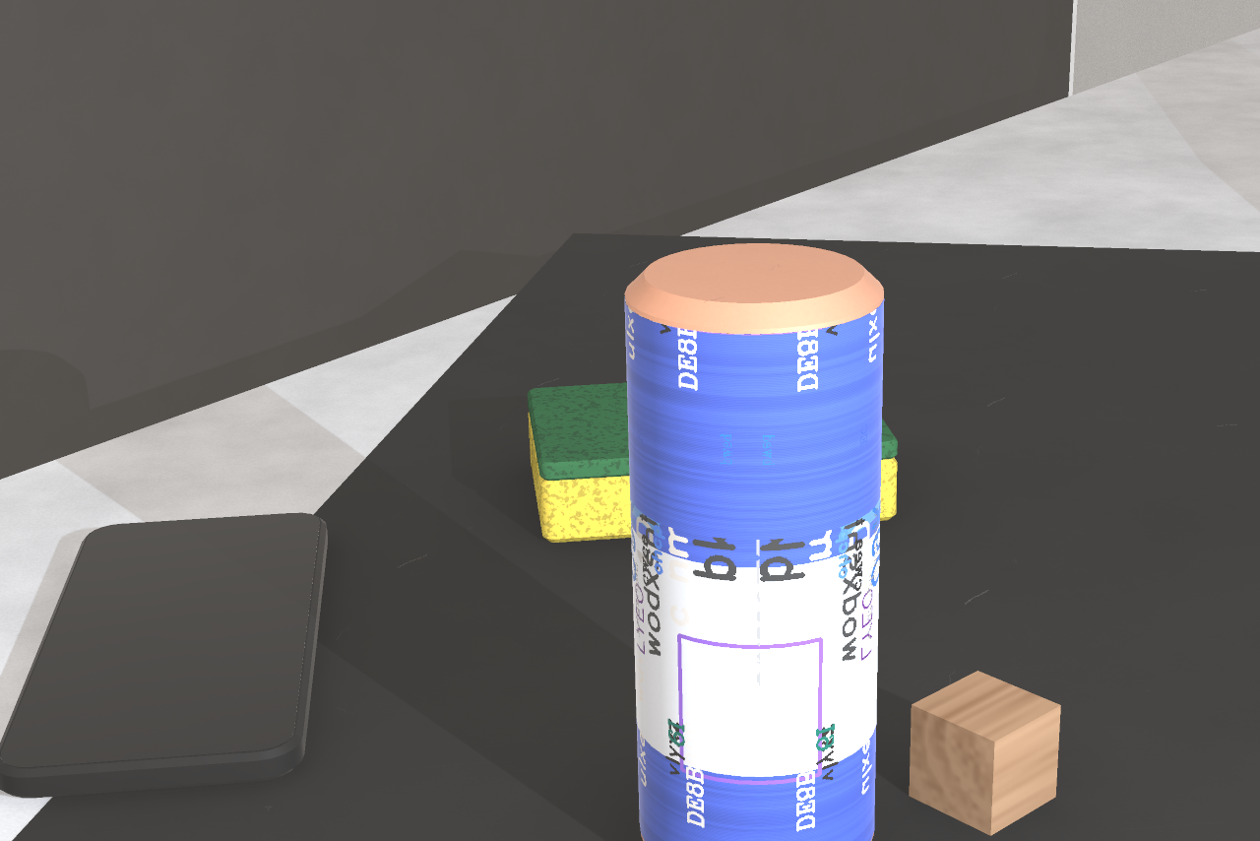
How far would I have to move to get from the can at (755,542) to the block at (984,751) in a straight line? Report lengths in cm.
8.8 cm
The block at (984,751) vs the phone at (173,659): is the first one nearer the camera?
yes
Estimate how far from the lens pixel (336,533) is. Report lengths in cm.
61.9 cm
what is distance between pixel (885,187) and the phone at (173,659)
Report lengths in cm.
60.9 cm
